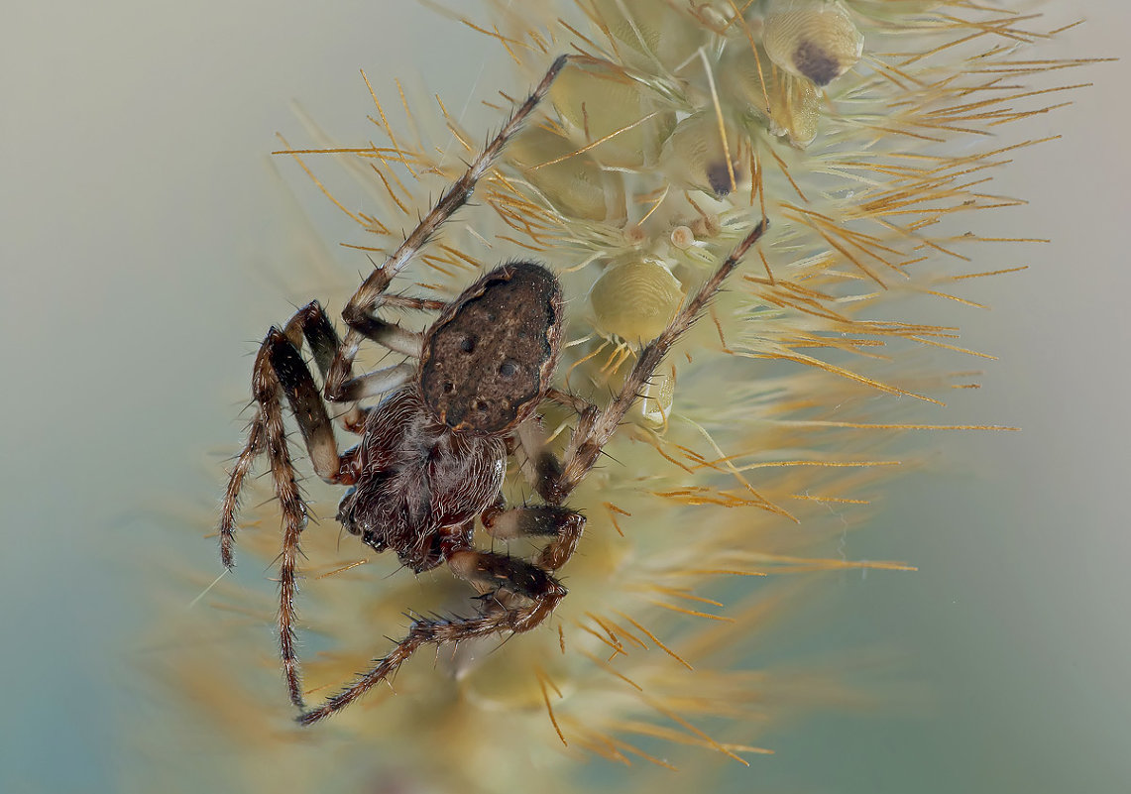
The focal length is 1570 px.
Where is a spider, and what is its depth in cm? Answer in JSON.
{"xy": [441, 431], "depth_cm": 3.9}
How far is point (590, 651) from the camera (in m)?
0.039
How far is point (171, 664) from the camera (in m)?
0.041
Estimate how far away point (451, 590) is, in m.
0.039
